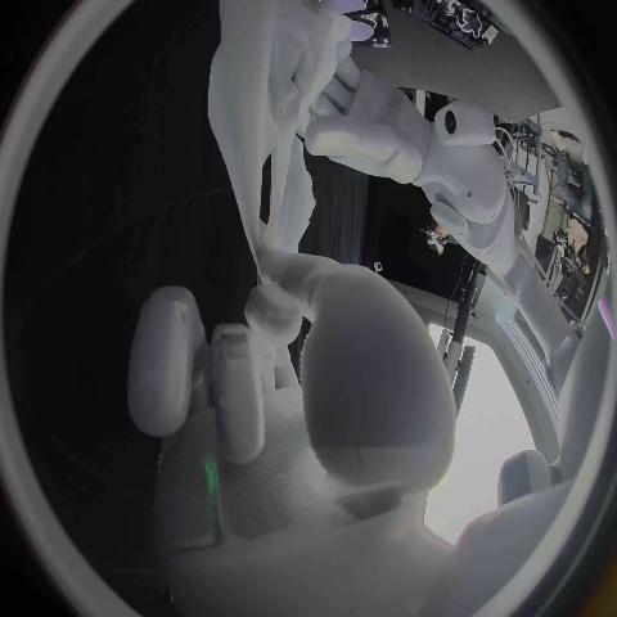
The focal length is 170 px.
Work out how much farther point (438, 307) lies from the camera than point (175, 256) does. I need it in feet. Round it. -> 6 ft
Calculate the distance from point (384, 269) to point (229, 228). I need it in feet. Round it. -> 9 ft
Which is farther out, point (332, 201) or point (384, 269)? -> point (384, 269)
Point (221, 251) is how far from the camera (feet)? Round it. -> 2 ft
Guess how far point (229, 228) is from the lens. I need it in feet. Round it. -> 2 ft
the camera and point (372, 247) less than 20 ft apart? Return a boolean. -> true
